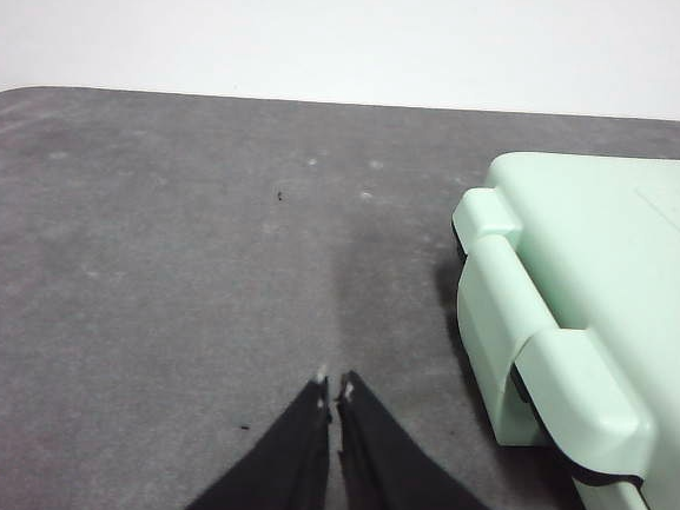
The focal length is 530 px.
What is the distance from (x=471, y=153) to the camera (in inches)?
22.49

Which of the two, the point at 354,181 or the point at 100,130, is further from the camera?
the point at 100,130

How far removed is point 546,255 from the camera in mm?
249

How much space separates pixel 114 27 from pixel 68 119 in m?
0.13

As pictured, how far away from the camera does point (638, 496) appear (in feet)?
0.57

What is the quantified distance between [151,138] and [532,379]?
0.46 meters

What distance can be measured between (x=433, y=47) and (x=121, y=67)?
1.236ft

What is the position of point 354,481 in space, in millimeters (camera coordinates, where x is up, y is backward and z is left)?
(-41, -97, -3)

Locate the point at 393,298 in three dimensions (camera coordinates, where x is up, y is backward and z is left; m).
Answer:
(-0.028, -0.346, -0.034)

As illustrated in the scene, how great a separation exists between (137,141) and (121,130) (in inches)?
1.45

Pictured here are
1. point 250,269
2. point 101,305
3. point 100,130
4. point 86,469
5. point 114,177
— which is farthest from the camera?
point 100,130

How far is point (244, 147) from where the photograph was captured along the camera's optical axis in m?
0.54

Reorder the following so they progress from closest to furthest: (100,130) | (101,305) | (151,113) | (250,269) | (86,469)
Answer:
1. (86,469)
2. (101,305)
3. (250,269)
4. (100,130)
5. (151,113)

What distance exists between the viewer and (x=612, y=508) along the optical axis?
186 millimetres

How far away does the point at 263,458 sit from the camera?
8.3cm

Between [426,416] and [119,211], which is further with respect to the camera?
[119,211]

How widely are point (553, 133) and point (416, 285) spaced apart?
390mm

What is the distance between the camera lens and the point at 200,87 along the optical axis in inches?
26.24

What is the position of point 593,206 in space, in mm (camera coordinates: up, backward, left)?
(25, -279, -130)

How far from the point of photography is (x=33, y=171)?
457 millimetres

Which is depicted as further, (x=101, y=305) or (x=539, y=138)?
(x=539, y=138)

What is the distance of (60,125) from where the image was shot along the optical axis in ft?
1.82

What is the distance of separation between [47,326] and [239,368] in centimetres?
11.2
